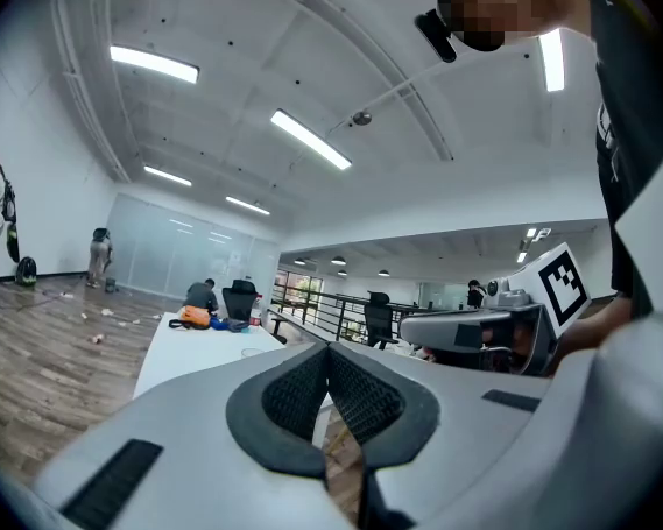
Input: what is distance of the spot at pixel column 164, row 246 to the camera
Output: Approximately 3.77m
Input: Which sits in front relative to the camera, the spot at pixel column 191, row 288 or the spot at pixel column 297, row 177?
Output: The spot at pixel column 191, row 288
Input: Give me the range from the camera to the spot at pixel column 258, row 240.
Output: Approximately 5.65m
